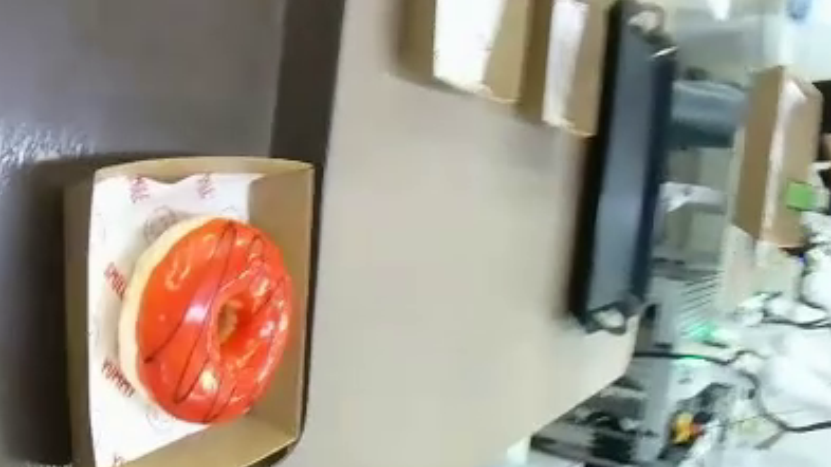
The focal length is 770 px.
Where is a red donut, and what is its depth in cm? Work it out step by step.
Position in the image: (208, 296)
Opposite edges: (190, 422), (219, 219)
Apparent span = √((219 − 190)² + (422 − 219)²) = 205 px
Actual span ≈ 8.9 cm
Distance = focal length × actual span / apparent span = 770 × 8.9 / 205 = 33.4 cm
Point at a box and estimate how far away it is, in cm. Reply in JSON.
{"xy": [208, 457], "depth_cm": 35.4}
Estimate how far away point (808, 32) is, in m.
4.003
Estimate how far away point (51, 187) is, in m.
0.273
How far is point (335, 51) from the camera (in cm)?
37.0
